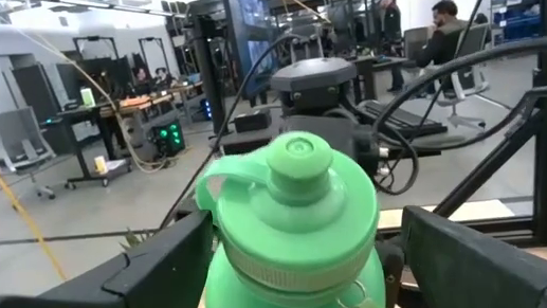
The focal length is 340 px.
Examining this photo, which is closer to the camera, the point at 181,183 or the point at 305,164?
the point at 305,164

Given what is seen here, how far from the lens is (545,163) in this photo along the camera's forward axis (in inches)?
20.85

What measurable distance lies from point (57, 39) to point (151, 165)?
7.939 ft

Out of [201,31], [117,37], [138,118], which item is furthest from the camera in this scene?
[117,37]

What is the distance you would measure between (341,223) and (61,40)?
605.9cm

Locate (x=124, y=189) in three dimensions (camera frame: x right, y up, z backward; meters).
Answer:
(-1.693, -0.410, -3.881)

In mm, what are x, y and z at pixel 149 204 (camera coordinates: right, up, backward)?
(-1212, -499, -3351)

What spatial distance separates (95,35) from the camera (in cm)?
510.1

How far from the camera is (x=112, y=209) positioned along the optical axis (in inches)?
135.24

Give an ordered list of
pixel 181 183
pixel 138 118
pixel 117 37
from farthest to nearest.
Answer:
pixel 117 37 > pixel 138 118 > pixel 181 183

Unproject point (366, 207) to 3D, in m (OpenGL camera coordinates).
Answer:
(0.027, -0.015, -0.098)

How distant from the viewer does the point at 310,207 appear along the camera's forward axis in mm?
94

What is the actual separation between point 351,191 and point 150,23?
6142mm

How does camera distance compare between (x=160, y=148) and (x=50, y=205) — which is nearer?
(x=50, y=205)

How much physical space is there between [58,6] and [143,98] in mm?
1888

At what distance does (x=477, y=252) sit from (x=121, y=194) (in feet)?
13.52

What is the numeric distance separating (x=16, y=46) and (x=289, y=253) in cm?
599.5

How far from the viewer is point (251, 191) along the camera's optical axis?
0.10m

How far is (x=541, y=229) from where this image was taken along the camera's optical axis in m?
0.56

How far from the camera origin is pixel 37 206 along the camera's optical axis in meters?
3.87

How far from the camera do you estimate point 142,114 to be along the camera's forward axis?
15.691 ft

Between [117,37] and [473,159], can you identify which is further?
[117,37]

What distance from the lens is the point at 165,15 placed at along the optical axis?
5.56 meters
